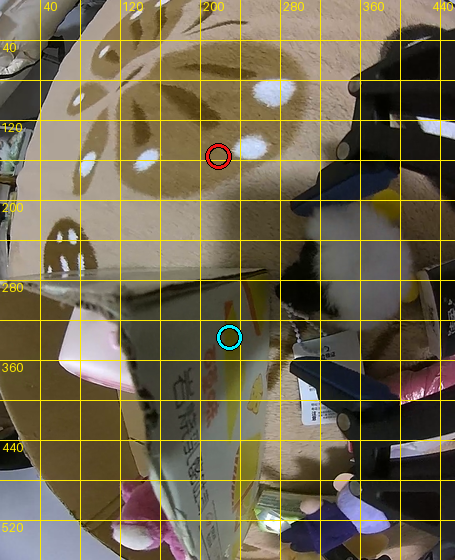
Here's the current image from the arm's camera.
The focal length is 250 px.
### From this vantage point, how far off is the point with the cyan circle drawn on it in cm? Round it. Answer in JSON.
{"estimate_cm": 8}

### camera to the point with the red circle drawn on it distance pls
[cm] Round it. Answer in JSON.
{"estimate_cm": 14}

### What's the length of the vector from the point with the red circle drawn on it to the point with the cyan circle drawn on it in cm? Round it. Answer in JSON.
{"estimate_cm": 11}

